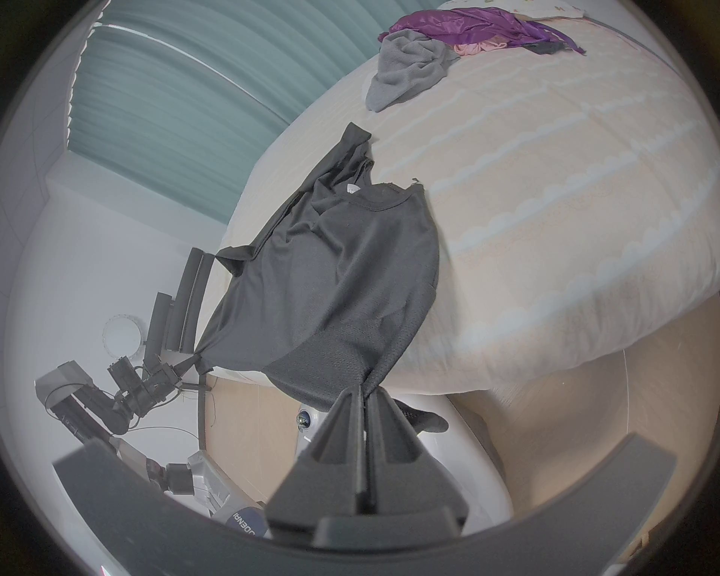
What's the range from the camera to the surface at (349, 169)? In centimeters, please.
27.6 cm or so.
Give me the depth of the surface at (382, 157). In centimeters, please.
About 25.9 cm from the camera.
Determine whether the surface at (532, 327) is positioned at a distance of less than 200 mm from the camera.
yes
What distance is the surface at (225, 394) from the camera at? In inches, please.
Roughly 58.8 in from the viewpoint.
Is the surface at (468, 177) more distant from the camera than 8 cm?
yes
